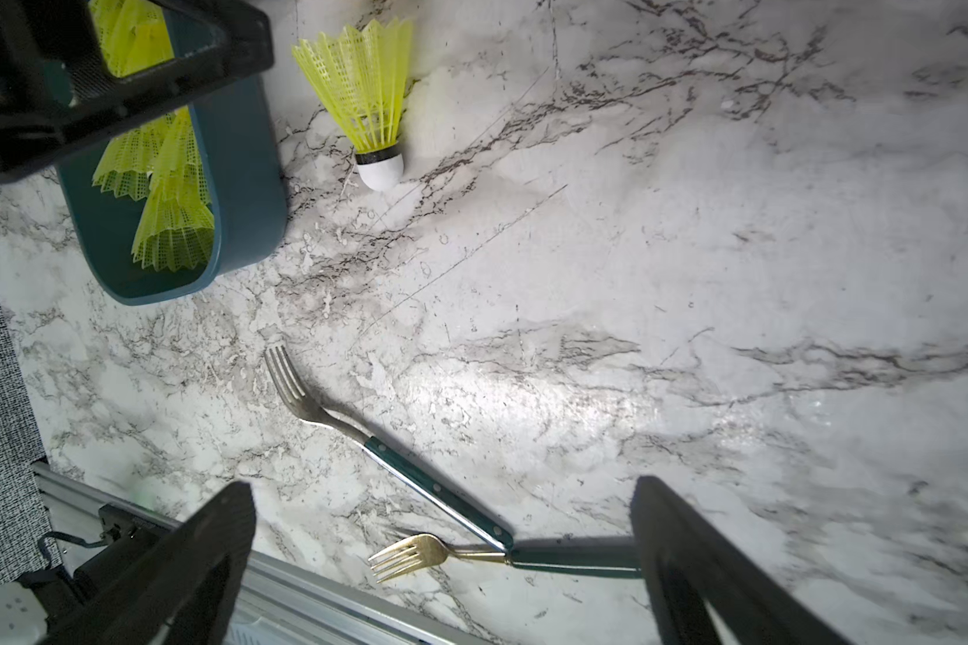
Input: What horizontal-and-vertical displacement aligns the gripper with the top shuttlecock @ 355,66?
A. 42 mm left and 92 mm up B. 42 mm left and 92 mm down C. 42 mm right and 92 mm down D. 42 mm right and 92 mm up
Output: A
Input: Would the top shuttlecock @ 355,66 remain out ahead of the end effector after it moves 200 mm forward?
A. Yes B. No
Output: B
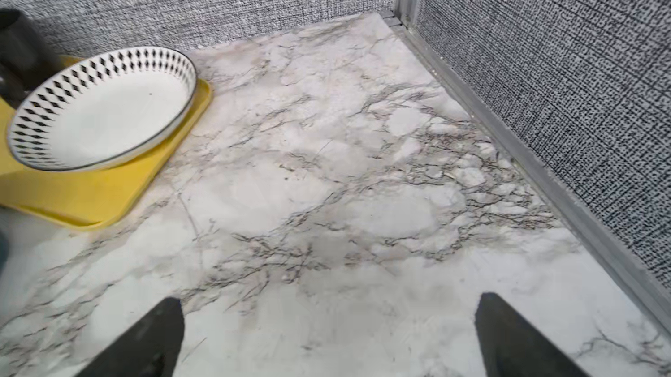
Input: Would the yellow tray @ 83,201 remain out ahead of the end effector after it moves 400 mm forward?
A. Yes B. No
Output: B
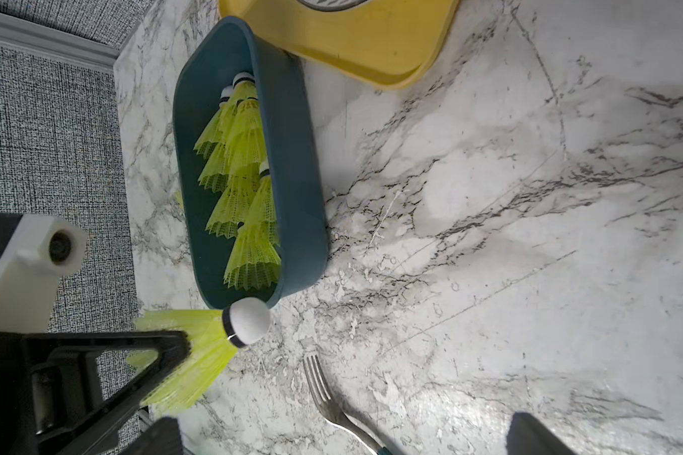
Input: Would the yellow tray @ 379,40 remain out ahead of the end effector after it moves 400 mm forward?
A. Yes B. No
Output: B
